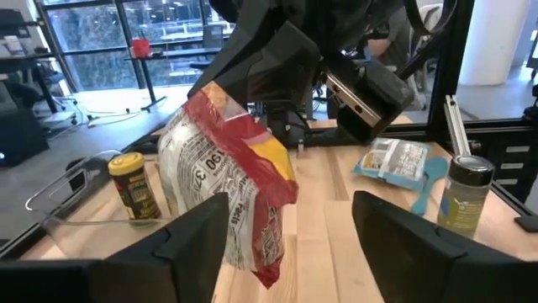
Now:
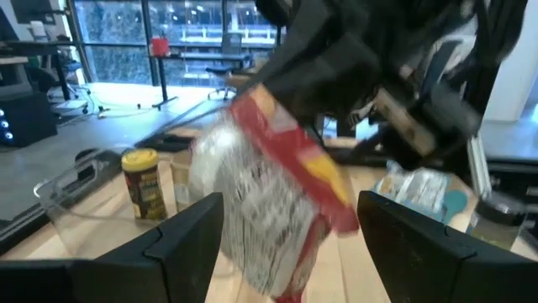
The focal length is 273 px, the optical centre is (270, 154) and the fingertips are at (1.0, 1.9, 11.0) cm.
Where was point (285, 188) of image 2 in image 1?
[235, 171]
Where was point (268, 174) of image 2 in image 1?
[221, 161]
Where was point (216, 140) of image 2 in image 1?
[173, 136]
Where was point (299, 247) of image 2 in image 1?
[251, 221]
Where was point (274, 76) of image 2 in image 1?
[224, 70]
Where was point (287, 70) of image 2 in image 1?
[236, 62]
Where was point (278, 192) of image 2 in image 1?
[229, 175]
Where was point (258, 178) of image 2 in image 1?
[213, 165]
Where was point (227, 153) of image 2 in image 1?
[183, 146]
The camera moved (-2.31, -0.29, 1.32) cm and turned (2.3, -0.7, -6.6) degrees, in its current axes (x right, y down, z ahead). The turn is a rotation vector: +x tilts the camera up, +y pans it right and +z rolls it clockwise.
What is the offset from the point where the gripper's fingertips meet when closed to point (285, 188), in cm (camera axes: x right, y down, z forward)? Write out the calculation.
In image 1: (235, 171)
Lens distortion: small
Corrected for the turn = (235, 171) rotated by (-2.3, 0.7, 6.6) degrees = (236, 178)
Shift in x = 236 - 285 = -49 px
Pixels from centre = 236 - 270 = -34 px
Depth = (focal length * move right - pixels from centre * move ahead) / shift = (273 * (-2.31) - (-34) * 1.32) / (-49) = (-630.63 - (-44.88)) / (-49) = -585.75 / (-49) = 12.0 cm
Right of the camera = (x - centre x) * depth / focal length = (285 - 270) * 12.0 / 273 = 0.7 cm
Down from the camera = (y - centre y) * depth / focal length = (188 - 154) * 12.0 / 273 = 1.5 cm
Offset = (right, down, depth) - fingertips = (0.7, 1.5, 12.0) - (1.0, 1.9, 11.0) = (-0.3, -0.4, 1.0) cm
Between the fingers? maybe
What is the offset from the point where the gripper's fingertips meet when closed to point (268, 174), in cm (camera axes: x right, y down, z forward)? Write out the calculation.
In image 1: (221, 161)
Lens distortion: small
Corrected for the turn = (221, 161) rotated by (-2.3, 0.7, 6.6) degrees = (223, 166)
Shift in x = 223 - 268 = -45 px
Pixels from centre = 223 - 270 = -47 px
Depth = (focal length * move right - pixels from centre * move ahead) / shift = (273 * (-2.31) - (-47) * 1.32) / (-45) = (-630.63 - (-62.04)) / (-45) = -568.59 / (-45) = 12.6 cm
Right of the camera = (x - centre x) * depth / focal length = (268 - 270) * 12.6 / 273 = -0.1 cm
Down from the camera = (y - centre y) * depth / focal length = (174 - 154) * 12.6 / 273 = 0.9 cm
Offset = (right, down, depth) - fingertips = (-0.1, 0.9, 12.6) - (1.0, 1.9, 11.0) = (-1.1, -1.0, 1.6) cm
Between the fingers? no
